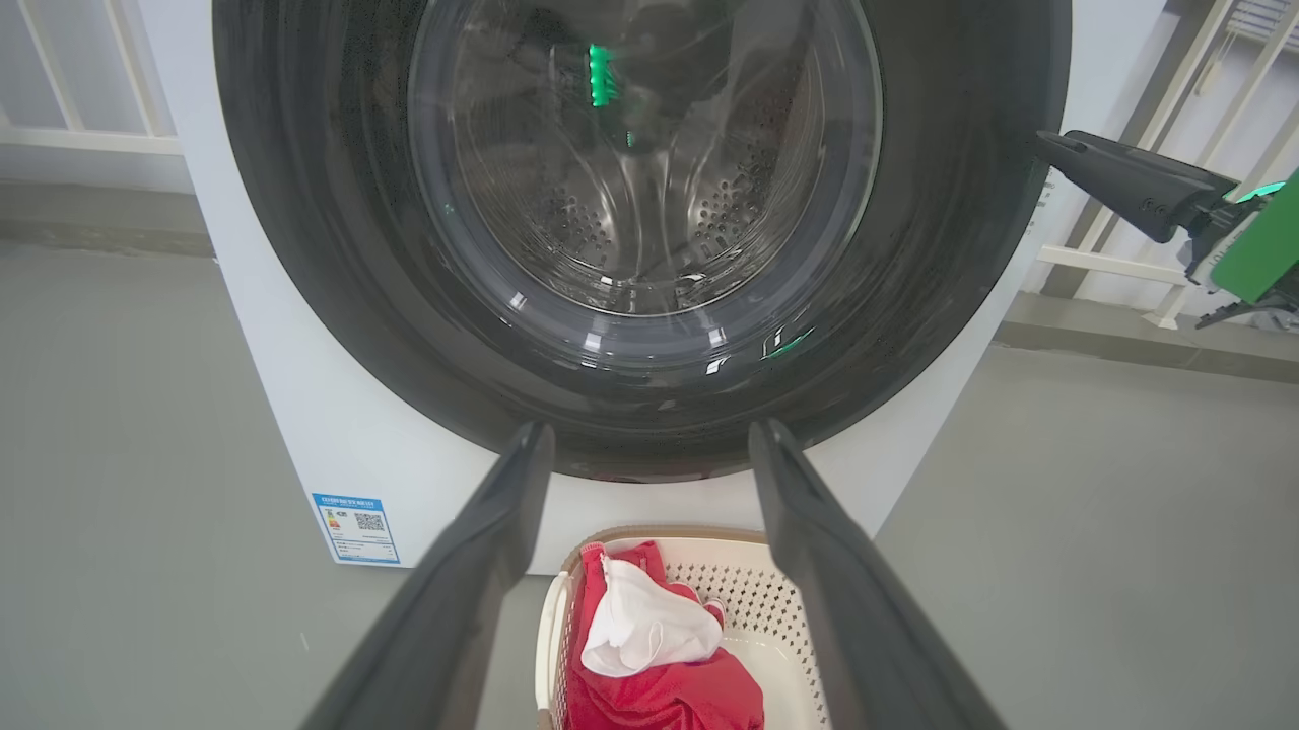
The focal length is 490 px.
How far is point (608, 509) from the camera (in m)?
0.513
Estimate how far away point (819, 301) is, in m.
0.375
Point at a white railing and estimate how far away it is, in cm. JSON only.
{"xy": [1116, 266], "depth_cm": 138.1}
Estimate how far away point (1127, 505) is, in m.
0.868
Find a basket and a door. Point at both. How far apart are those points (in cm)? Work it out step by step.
Basket: at (771, 598), depth ≈ 55.2 cm
Door: at (305, 254), depth ≈ 31.6 cm
Difference across the image ≈ 48.6 cm
Depth difference = 55.2 - 31.6 = 23.6 cm
Distance = √(difference across the image² + depth difference²) = √(48.6² + 23.6²) = 54.0 cm
